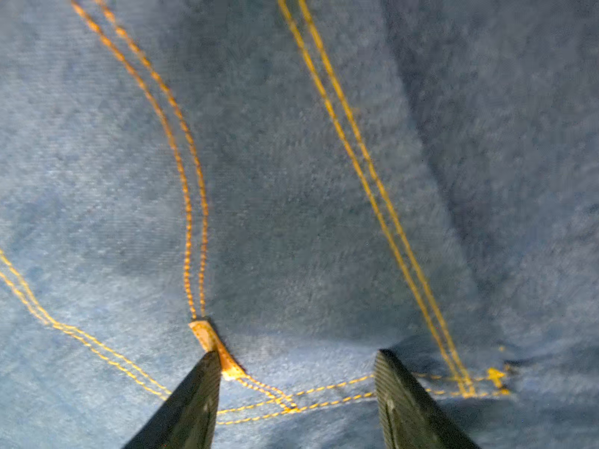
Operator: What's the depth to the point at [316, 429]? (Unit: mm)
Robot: Depth: 112 millimetres.
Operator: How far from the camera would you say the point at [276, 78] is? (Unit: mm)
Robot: 65 millimetres or so.
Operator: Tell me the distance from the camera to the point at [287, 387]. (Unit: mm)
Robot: 104 millimetres, roughly.
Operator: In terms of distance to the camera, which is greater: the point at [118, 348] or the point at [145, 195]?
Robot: The point at [118, 348] is the farther one.
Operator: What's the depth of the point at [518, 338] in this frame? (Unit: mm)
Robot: It's about 88 millimetres away.
